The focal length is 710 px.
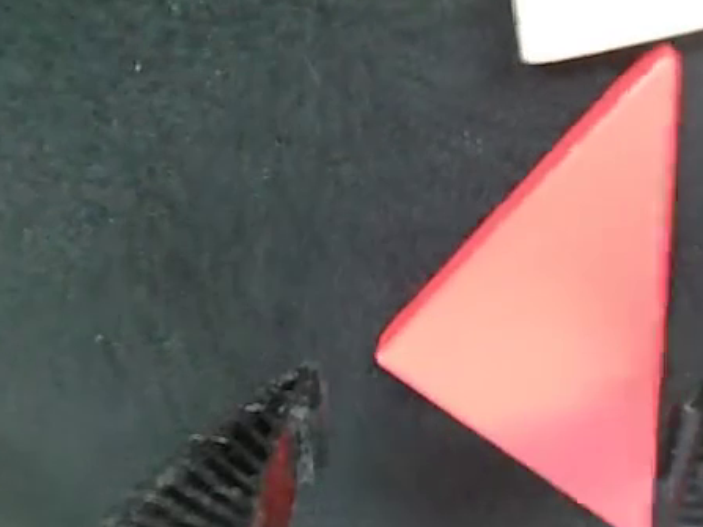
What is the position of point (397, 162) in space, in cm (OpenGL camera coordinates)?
(0.8, 1.7, -12.3)

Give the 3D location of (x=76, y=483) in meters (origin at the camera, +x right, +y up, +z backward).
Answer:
(-0.063, -0.051, -0.165)

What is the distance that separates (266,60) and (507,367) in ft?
0.227

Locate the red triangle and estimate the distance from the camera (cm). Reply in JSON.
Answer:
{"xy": [563, 351], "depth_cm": 12.9}

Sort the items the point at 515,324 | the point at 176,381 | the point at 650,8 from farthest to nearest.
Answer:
the point at 176,381
the point at 515,324
the point at 650,8

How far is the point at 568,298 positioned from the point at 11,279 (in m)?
0.107

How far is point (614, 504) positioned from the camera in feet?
0.467

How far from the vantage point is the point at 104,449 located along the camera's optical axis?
16.0cm

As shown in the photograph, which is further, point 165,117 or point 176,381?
point 176,381

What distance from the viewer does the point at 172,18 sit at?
0.118 meters

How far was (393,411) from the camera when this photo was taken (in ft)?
0.479

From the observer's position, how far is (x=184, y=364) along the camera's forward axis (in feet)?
0.484

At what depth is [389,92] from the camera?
0.118 meters

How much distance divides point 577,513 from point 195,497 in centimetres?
9.4

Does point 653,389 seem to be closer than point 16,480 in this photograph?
Yes

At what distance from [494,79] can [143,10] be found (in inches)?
2.25

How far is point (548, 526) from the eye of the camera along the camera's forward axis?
154 millimetres

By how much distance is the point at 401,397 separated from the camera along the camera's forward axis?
0.144m
